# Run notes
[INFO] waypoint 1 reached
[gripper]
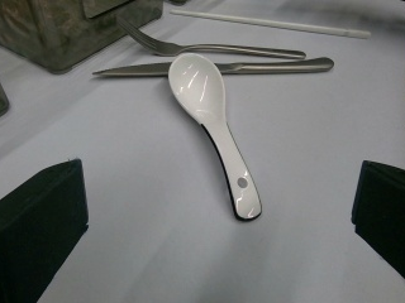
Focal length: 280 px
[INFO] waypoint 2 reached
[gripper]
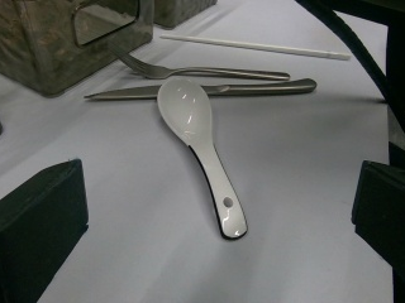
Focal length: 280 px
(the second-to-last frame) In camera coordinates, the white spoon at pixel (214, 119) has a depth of 19.3 cm.
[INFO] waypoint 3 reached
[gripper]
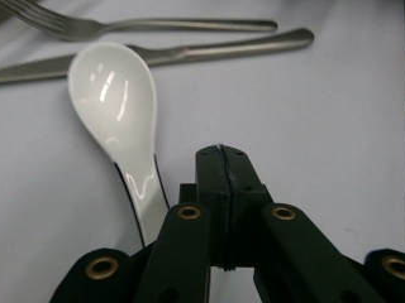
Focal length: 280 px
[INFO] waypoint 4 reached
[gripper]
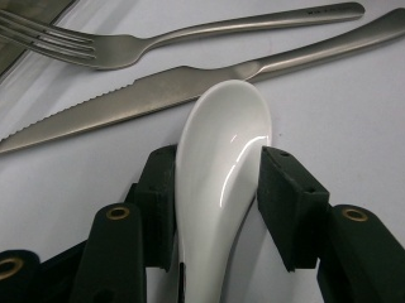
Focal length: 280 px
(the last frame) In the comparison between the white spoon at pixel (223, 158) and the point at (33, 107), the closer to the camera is the white spoon at pixel (223, 158).
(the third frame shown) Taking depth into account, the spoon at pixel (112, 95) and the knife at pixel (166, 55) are 5.3 cm apart.
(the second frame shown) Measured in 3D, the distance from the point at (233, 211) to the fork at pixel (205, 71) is 16.5 cm.
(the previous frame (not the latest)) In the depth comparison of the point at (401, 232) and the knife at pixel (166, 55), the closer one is the point at (401, 232).
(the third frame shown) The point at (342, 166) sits 15.6 cm from the camera.
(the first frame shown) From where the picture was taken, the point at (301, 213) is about 16.8 cm away.
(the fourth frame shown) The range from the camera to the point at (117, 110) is 12.4 cm.
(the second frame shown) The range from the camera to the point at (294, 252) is 16.4 cm.
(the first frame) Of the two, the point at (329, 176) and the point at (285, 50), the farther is the point at (285, 50).
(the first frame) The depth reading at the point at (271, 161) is 19.1 cm.
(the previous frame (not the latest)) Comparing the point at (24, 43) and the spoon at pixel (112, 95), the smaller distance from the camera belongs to the spoon at pixel (112, 95).
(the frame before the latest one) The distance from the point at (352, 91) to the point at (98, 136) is 16.9 cm.
